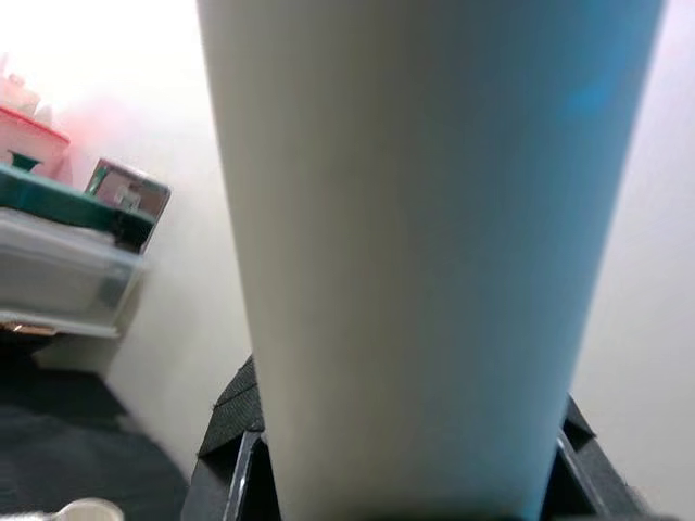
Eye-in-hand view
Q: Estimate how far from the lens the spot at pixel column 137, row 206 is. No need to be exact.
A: 0.81 m.
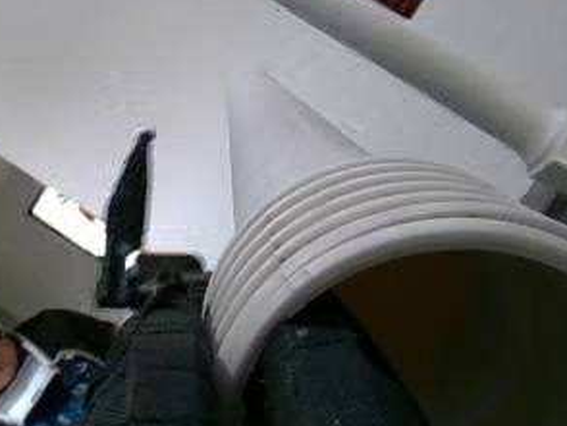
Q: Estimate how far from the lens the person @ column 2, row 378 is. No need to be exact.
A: 1.32 m.
